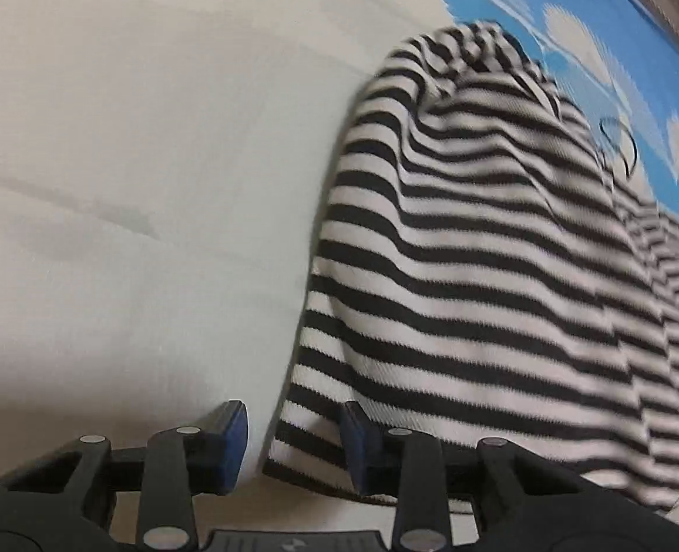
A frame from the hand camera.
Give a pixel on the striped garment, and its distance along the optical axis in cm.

(496,278), 17.7 centimeters

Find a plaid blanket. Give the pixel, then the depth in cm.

I'd need a view that shows the plaid blanket, and this one doesn't.

